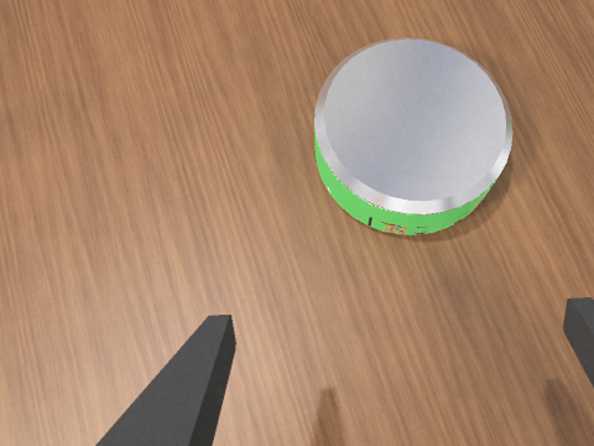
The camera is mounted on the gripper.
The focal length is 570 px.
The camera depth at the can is 23.5cm.
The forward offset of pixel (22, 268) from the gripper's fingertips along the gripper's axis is 9.9cm.
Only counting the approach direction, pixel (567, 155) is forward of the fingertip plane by 14.5cm.
